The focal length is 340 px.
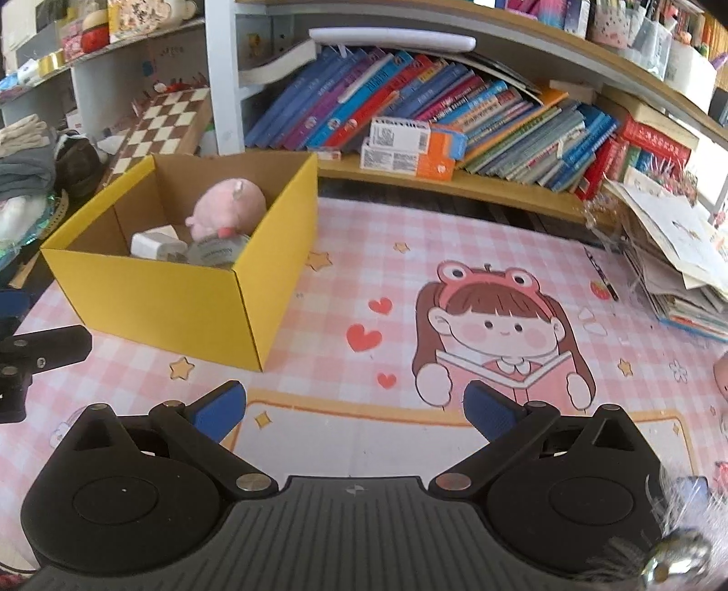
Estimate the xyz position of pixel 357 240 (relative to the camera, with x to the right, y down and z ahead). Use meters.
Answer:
(0.006, -0.082, 0.437)

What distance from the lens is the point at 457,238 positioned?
17.85 inches

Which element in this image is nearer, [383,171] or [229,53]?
[229,53]

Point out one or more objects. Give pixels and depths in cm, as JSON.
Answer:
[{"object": "white charger", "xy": [155, 246], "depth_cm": 29.5}, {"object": "pink plush", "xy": [228, 207], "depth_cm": 33.3}, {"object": "pink checked mat", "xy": [455, 273], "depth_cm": 40.1}, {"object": "tape roll", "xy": [216, 255], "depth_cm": 35.3}, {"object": "yellow box", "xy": [182, 296], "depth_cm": 23.0}]

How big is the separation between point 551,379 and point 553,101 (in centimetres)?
42.4

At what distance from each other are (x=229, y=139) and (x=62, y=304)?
34.6 centimetres

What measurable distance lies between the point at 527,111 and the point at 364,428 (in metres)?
0.525

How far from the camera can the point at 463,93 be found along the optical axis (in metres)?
0.433

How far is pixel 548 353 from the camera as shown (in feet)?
1.047

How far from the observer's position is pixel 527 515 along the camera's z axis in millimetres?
43

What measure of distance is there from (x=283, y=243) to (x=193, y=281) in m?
0.102

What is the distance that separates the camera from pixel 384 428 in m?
0.261

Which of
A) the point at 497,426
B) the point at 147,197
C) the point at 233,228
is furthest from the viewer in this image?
the point at 147,197

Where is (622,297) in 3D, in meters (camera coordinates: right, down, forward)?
(0.405, -0.008, 0.392)

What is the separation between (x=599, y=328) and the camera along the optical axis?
0.347 metres

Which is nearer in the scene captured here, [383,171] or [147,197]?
[147,197]

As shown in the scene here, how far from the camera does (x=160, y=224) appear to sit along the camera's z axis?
42.9 centimetres

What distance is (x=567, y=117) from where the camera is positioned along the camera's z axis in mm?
420
